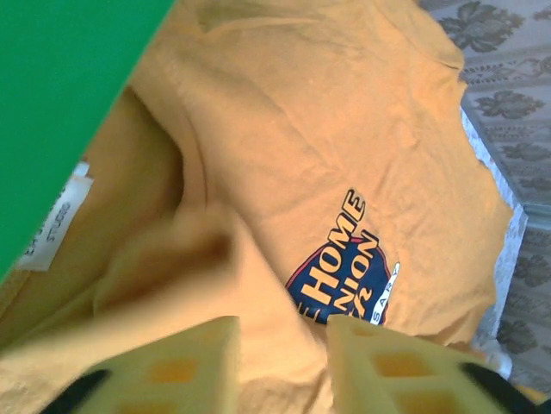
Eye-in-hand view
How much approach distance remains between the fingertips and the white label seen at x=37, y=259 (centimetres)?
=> 3.6 cm forward.
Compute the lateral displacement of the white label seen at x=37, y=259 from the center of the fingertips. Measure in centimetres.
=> Close to 9.5 cm to the left.
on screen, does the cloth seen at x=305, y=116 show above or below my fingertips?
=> In the picture, the cloth seen at x=305, y=116 is above the fingertips.
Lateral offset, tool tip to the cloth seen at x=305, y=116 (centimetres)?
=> Probably 1.4 cm to the right.
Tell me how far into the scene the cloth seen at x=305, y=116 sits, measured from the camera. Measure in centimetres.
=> About 21.1 cm from the camera.
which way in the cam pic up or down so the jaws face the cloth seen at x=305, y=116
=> Needs to go up.
